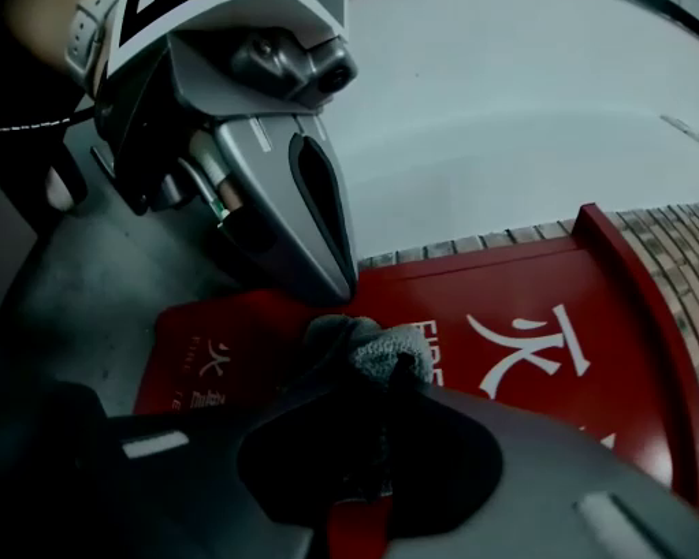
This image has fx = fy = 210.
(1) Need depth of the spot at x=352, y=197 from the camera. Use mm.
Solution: Approx. 353 millimeters.
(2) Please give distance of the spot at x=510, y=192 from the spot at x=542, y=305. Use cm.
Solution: Approx. 32.0 centimeters.
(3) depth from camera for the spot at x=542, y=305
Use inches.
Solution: Approx. 3.5 inches.
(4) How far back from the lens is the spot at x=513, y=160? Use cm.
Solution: Approx. 25.5 centimeters.
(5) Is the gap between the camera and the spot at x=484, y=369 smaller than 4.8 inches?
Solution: Yes.
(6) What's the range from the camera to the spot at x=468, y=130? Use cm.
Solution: Approx. 24.9 centimeters.
